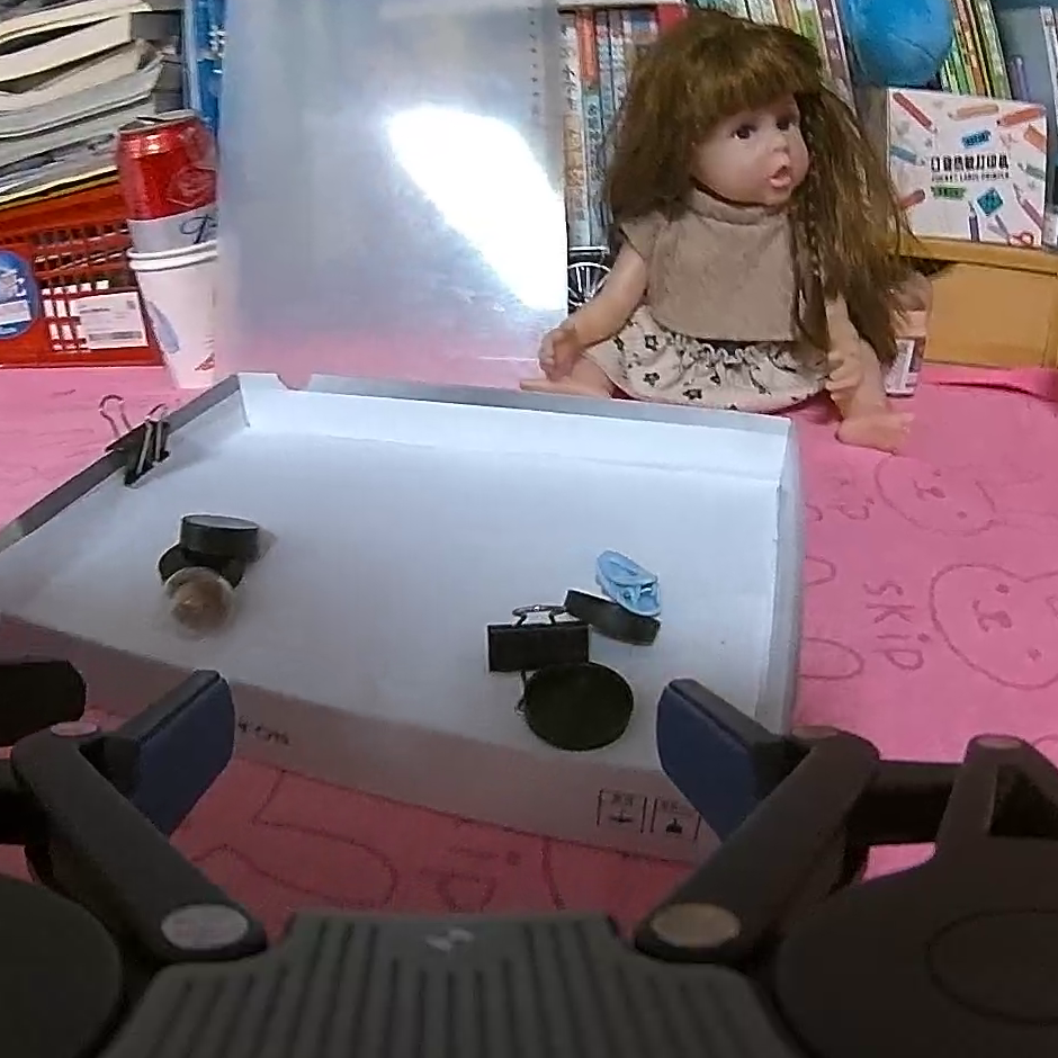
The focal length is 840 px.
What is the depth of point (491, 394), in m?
0.42
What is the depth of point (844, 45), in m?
0.47
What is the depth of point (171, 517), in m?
0.38
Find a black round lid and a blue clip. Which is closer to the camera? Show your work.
Black round lid: pixel (577, 704), depth ≈ 25.2 cm
Blue clip: pixel (640, 598), depth ≈ 29.2 cm
Compare the depths: 25.2 < 29.2
Closer to the camera: black round lid
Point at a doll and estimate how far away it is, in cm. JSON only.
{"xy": [759, 283], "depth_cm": 43.6}
